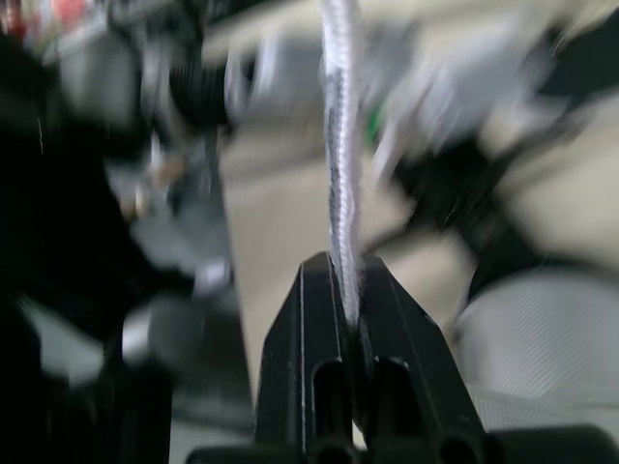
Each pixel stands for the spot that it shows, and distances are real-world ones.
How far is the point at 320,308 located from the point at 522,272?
0.184 m

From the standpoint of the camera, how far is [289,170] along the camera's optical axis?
0.341 meters

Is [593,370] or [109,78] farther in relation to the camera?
[109,78]

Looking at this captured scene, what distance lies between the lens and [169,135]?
26.8cm

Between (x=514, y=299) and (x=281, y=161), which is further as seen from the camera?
(x=281, y=161)

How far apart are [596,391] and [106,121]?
32.6 centimetres

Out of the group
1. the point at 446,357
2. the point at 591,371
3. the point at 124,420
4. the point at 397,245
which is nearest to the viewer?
the point at 446,357

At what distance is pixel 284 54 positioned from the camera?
230mm

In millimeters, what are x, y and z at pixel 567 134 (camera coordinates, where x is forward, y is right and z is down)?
(232, 159, -62)

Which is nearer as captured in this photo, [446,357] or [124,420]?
[446,357]

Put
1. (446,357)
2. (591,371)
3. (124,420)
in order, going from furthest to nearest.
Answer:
(124,420), (591,371), (446,357)

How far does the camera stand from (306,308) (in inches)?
2.71

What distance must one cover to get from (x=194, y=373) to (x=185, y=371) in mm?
11

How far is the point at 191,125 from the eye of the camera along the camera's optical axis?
265 millimetres

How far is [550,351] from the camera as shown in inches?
7.23

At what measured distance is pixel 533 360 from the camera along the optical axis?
18.4 centimetres

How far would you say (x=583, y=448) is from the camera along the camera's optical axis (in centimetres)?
5.0

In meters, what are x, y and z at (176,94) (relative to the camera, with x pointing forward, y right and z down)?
(0.254, -0.092, -0.095)

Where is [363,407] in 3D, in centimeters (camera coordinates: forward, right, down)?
(6.4, 0.9, 3.0)

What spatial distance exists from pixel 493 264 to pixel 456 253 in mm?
21

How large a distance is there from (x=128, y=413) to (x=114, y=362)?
0.073m

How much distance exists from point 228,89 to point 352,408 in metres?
0.231

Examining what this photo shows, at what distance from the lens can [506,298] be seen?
205mm
